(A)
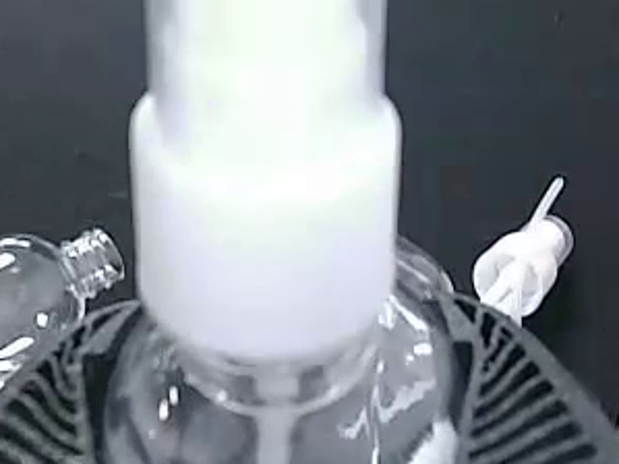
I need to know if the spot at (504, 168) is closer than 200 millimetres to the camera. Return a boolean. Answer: false
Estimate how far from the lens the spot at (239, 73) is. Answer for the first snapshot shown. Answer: approximately 80 millimetres
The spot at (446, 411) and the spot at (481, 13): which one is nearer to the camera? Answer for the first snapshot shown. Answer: the spot at (446, 411)
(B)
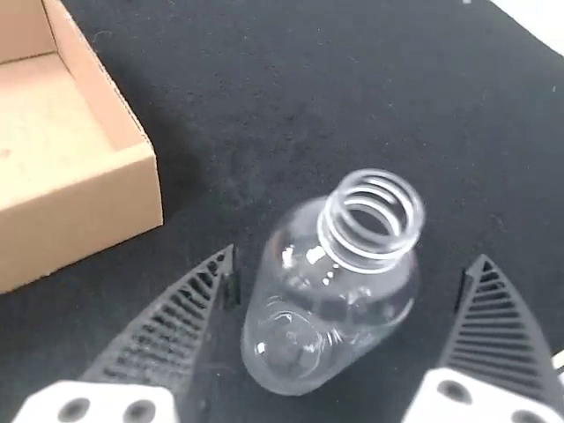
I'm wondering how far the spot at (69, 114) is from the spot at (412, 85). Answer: approximately 218 millimetres
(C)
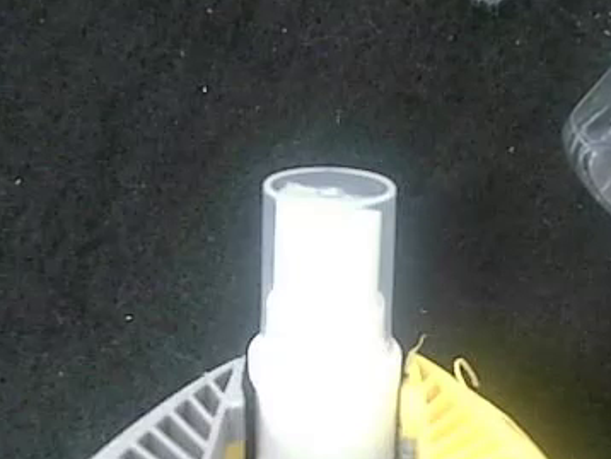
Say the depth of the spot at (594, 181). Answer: approximately 132 millimetres
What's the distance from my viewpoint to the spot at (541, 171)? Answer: approximately 146 millimetres
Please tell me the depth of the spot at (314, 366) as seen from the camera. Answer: approximately 116 millimetres
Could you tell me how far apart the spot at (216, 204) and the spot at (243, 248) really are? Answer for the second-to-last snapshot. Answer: approximately 28 millimetres
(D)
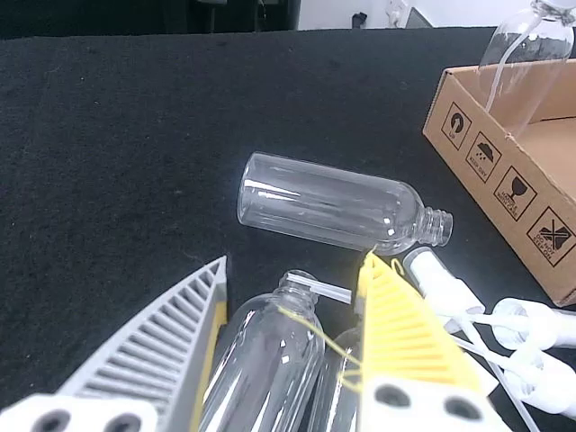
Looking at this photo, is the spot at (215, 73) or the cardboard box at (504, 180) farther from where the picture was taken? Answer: the spot at (215, 73)
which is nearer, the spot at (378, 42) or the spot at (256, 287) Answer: the spot at (256, 287)
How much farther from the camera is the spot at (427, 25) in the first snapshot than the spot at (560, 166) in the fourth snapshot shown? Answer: 92 millimetres
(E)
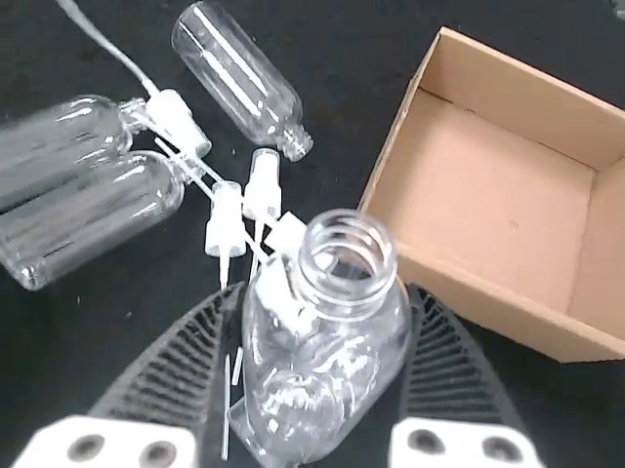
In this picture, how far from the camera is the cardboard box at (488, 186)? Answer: approximately 295 millimetres
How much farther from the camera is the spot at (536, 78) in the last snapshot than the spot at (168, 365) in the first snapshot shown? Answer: 164 millimetres
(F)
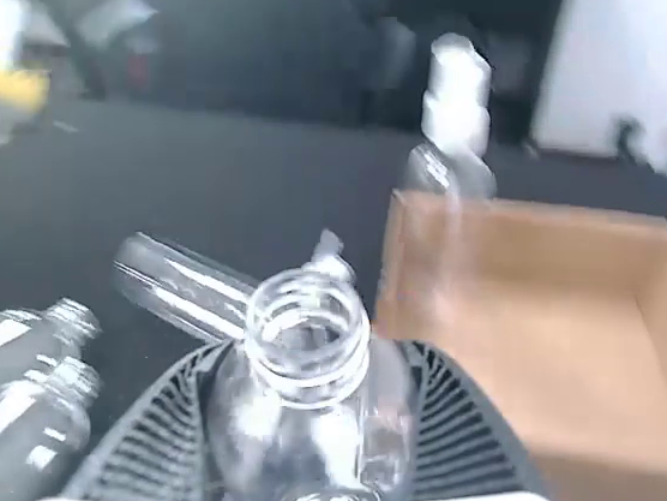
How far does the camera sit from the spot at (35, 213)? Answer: approximately 366 millimetres
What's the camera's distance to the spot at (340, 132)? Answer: approximately 428 millimetres
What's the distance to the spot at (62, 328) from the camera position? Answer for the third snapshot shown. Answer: approximately 154 millimetres
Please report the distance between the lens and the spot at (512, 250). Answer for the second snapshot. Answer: approximately 214 millimetres
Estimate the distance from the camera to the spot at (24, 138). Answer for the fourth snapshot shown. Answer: approximately 299 millimetres
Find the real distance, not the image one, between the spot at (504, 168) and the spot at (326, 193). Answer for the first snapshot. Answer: approximately 258 millimetres
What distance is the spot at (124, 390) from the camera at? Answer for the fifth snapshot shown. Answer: approximately 89 millimetres
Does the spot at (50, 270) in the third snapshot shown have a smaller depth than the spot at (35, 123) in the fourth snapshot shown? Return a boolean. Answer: true
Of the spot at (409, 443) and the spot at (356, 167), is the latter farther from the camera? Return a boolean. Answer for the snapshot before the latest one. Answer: true
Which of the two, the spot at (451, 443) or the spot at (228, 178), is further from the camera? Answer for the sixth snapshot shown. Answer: the spot at (228, 178)
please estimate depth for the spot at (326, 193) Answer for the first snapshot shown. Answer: approximately 86 millimetres
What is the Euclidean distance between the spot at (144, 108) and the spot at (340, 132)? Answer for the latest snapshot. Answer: approximately 168 millimetres
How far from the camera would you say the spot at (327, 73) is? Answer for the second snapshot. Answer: approximately 272 millimetres
